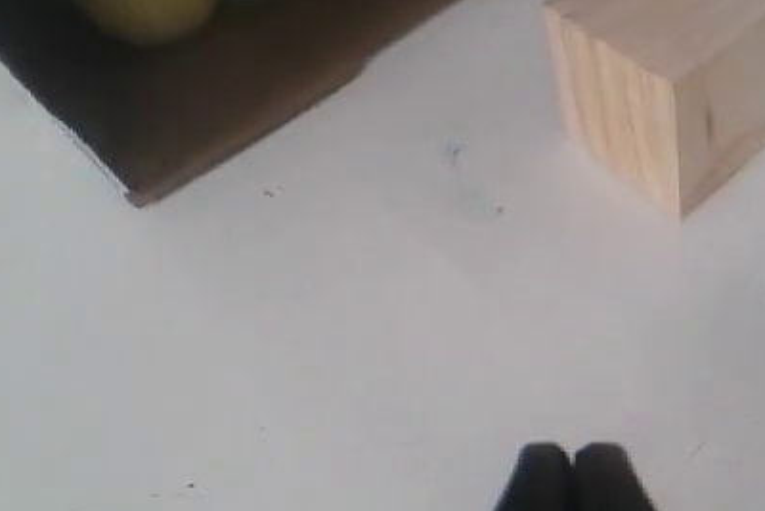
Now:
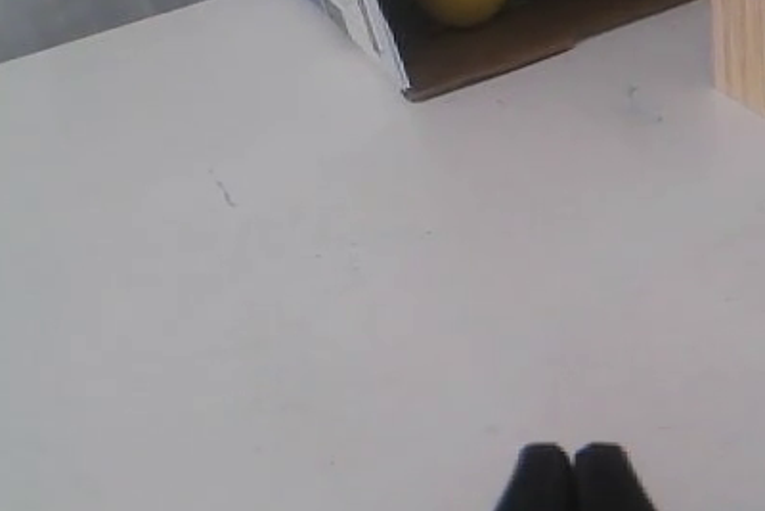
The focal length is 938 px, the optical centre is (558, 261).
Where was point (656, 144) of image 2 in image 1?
[499, 259]
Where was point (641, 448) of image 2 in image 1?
out of view
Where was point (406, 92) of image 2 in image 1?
[124, 195]
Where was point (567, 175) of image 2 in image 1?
[378, 335]
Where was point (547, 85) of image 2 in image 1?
[332, 145]
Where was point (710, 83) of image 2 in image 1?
[559, 125]
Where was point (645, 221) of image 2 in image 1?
[501, 424]
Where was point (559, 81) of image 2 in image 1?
[348, 136]
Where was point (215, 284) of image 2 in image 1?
out of view
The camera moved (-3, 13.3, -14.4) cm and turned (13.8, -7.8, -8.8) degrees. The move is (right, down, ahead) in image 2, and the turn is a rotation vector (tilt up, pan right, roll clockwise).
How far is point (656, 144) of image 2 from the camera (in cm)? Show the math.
Same point in image 1: (499, 259)
Lens distortion: small
With the camera's turn undone = (499, 259) rotated by (-13.8, 7.8, 8.8) degrees = (610, 489)
Shift in y = 489 − 144 = 345 px
Pixels from centre = 489 − 261 = 228 px
Depth = (focal length × move down − pixels from centre × move ahead) / shift = (938 × 13.3 − 228 × (-14.4)) / 345 = (12475.4 − (-3283.2)) / 345 = 15758.6 / 345 = 45.7 cm
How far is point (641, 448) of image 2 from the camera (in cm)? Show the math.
Same point in image 1: out of view, so can't triangulate
Estimated depth ≈ 31.1 cm
